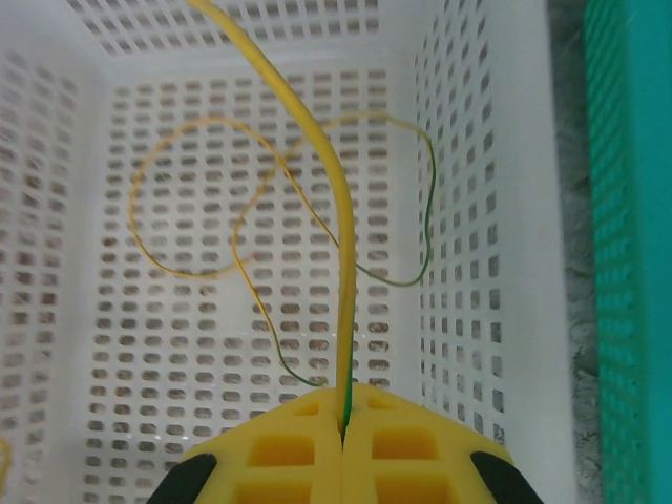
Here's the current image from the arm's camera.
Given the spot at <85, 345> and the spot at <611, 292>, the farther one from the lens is the spot at <85, 345>.
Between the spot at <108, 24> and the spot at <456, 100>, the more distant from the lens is the spot at <108, 24>.
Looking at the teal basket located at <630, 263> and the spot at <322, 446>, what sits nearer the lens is the spot at <322, 446>.
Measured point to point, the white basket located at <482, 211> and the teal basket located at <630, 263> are 5 cm apart.
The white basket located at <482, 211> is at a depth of 14 cm.
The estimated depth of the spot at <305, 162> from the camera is 23 cm.
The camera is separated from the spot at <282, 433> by 7 cm.
